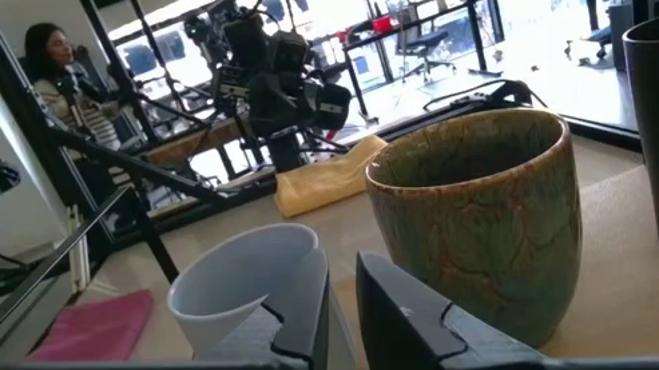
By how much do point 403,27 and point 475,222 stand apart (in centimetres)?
417.6

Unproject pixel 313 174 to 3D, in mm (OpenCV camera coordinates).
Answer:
(-26, -16, 686)

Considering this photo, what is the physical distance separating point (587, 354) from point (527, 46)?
14.111 ft

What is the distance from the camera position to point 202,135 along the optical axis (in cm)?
175.4

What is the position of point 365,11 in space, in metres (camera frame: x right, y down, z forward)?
(0.355, -1.726, 4.368)

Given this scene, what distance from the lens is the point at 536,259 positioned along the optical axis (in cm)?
19.3

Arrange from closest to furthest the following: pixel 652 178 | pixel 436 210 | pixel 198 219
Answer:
pixel 436 210 → pixel 652 178 → pixel 198 219

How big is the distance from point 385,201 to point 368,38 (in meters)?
4.112

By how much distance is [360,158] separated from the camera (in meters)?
0.680

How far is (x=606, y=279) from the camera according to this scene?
0.261 m

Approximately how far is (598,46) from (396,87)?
65.96 inches

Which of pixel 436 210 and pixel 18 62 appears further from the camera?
pixel 18 62

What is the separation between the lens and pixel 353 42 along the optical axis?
4.234 meters

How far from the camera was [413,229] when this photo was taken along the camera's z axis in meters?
0.201

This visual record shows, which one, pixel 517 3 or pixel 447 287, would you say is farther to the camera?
pixel 517 3

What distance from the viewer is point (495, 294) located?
0.651 ft

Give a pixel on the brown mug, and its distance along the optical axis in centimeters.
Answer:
[481, 209], 18.2 centimeters

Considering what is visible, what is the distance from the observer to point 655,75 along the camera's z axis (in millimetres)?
223
